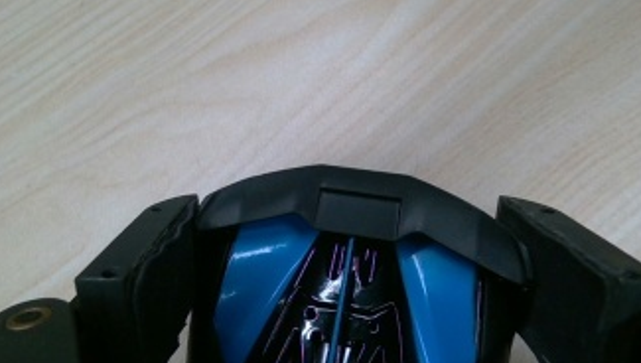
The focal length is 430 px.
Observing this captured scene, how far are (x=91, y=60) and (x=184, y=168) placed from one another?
59mm

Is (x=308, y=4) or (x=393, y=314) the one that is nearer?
(x=393, y=314)

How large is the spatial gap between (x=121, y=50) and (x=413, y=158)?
110 millimetres

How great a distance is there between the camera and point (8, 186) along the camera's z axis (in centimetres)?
14.1

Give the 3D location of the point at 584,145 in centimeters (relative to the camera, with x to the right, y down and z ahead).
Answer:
(7.4, -1.0, 12.2)

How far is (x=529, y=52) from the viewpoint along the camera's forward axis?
13.4 centimetres

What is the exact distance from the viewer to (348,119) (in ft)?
0.439

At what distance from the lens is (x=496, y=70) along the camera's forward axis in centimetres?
13.3

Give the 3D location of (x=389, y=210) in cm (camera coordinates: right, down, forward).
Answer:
(1.3, 0.5, 7.9)

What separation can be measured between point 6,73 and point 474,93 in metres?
0.165

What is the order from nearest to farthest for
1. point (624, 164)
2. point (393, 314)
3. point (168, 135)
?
1. point (393, 314)
2. point (624, 164)
3. point (168, 135)

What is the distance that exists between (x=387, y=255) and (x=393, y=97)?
2.75 inches

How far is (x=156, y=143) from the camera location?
0.139m

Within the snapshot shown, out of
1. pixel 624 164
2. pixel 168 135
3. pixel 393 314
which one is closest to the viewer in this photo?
pixel 393 314

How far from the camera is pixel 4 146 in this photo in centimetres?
14.6

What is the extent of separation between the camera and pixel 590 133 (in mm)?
123

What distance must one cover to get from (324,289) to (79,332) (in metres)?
0.039

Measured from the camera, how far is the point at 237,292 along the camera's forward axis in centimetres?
7.6

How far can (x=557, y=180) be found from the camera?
119 millimetres

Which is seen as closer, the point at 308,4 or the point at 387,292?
the point at 387,292

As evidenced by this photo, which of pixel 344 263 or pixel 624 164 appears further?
pixel 624 164

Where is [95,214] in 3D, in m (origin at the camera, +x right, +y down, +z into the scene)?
(-0.071, 0.010, 0.134)

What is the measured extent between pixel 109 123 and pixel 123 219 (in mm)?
35
